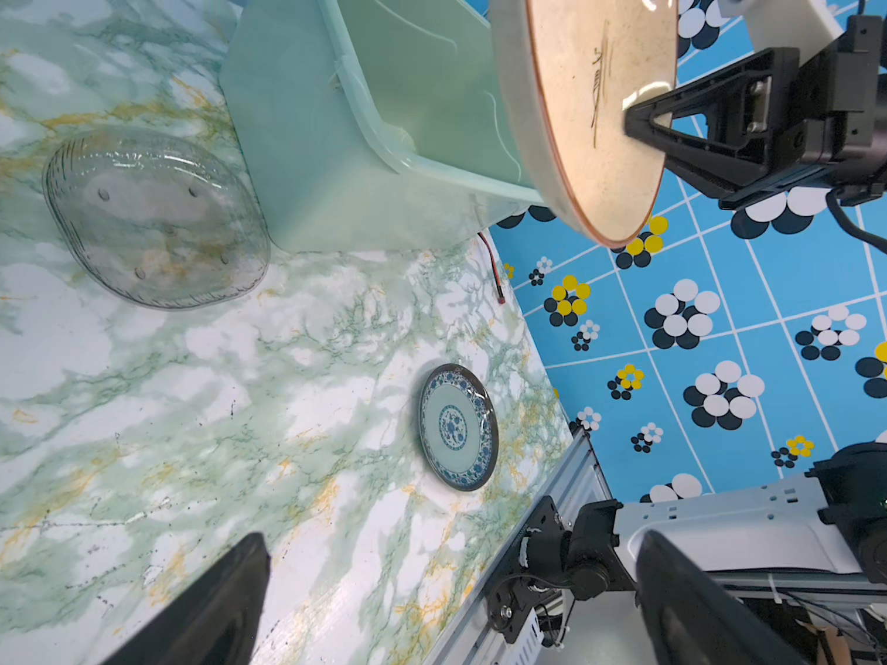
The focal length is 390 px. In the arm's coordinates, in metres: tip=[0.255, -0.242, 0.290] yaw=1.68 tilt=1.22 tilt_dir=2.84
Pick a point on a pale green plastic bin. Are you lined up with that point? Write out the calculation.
Pale green plastic bin: pixel (362, 91)
Spot straight below the gripper: (128, 581)
Gap right in the image ≈ -0.009 m (measured in the arm's xy plane; from this camera angle, the point appears right of the landing spot)
Gap up in the image ≈ 0.271 m
Image right, in the arm's axes = (cos(yaw), sin(yaw)) = (cos(1.68), sin(1.68)) = (-0.109, 0.994)
Image up, in the arm's axes = (-sin(yaw), cos(yaw)) = (-0.994, -0.109)
Move = gap right * image right + gap up * image up = -0.009 * (-0.109, 0.994) + 0.271 * (-0.994, -0.109) = (-0.268, -0.038) m
Target = tip + move = (0.255, -0.242) + (-0.268, -0.038) = (-0.013, -0.280) m
Length of the move = sqrt((-0.268)^2 + (-0.038)^2) = 0.271 m
Lined up (within 0.02 m)? 0.271 >= 0.02, so no
